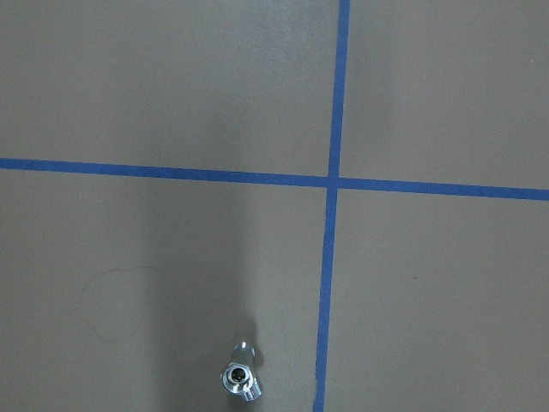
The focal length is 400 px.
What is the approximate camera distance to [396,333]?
0.367m

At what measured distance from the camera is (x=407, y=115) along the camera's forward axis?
365mm

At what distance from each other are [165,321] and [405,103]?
0.988ft

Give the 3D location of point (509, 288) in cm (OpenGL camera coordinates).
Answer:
(21.8, -7.8, -36.5)

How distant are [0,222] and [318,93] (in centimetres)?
32.3

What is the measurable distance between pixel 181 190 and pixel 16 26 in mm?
220

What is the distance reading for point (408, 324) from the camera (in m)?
0.367

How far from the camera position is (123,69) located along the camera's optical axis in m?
0.369

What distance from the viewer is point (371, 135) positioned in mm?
366

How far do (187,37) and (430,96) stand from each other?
23.1cm

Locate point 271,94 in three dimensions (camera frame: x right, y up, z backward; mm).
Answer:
(-3, 102, -367)

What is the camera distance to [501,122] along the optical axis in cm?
36.4

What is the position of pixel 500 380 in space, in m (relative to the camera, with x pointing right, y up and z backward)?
(0.210, -0.164, -0.366)

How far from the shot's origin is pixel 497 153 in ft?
1.195

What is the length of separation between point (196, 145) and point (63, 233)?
0.150m

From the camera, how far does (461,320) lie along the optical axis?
0.366 m

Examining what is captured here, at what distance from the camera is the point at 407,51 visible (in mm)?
365

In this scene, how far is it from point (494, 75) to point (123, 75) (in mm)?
343
